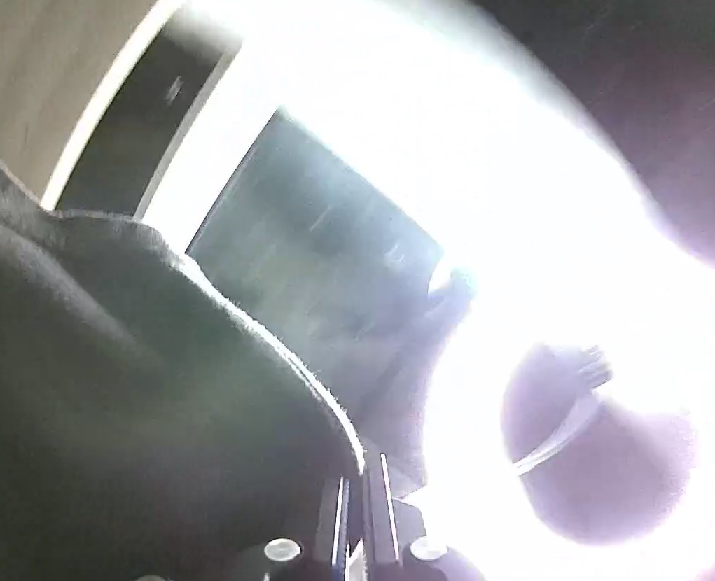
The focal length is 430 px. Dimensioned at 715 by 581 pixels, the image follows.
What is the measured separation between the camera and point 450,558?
6.3 centimetres

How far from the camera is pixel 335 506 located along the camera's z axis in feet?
0.270

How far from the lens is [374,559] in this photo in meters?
0.066

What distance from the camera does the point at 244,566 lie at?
6.1cm
